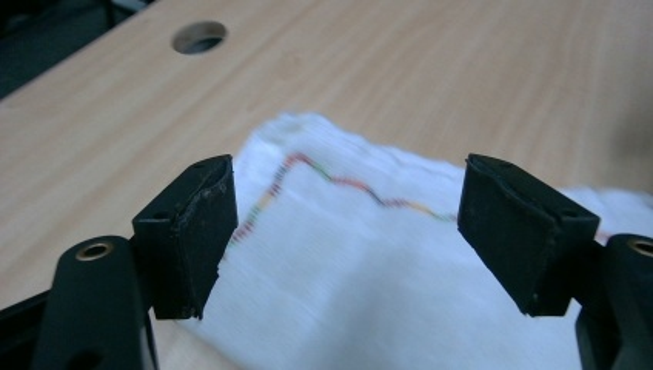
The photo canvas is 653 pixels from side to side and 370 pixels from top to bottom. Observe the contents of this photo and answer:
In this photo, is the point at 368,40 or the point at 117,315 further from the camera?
the point at 368,40

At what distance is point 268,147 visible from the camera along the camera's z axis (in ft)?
0.729

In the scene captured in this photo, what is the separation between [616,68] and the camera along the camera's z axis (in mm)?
242

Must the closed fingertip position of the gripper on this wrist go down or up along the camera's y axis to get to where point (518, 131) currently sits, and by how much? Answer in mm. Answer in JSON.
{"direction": "up", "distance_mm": 30}

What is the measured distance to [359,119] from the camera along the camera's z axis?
0.758ft

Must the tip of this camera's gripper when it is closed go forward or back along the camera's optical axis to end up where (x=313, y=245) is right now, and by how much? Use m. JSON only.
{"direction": "forward", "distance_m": 0.075}

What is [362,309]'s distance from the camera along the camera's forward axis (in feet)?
0.522

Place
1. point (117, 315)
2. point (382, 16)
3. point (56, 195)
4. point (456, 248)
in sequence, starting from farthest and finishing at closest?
point (382, 16), point (56, 195), point (456, 248), point (117, 315)

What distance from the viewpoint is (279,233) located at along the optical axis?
188 mm

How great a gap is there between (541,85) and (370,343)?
21.4 centimetres

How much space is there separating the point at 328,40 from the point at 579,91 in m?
0.191

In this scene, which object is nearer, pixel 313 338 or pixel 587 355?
pixel 587 355

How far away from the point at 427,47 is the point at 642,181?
0.550 ft

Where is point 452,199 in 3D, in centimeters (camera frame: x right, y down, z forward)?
(7.2, 0.8, 19.1)

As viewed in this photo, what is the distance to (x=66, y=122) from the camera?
0.820ft

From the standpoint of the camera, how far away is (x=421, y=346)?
0.145 meters

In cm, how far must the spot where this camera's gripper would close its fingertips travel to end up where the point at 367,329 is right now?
8.4

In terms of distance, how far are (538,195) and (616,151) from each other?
0.609ft

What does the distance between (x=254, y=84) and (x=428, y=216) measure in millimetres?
164

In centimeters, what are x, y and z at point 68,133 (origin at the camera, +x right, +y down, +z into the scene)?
(-18.9, -3.8, 24.3)

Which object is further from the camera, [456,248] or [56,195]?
[56,195]

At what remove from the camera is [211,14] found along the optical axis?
31.7 centimetres

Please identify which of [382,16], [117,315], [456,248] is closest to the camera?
[117,315]

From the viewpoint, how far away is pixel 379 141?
8.64 inches

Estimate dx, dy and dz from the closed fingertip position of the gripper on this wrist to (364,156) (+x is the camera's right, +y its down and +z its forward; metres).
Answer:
(0.019, -0.014, 0.105)

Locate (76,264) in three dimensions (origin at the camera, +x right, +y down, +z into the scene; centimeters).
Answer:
(-4.8, 1.5, 6.4)

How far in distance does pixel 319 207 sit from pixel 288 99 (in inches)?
3.72
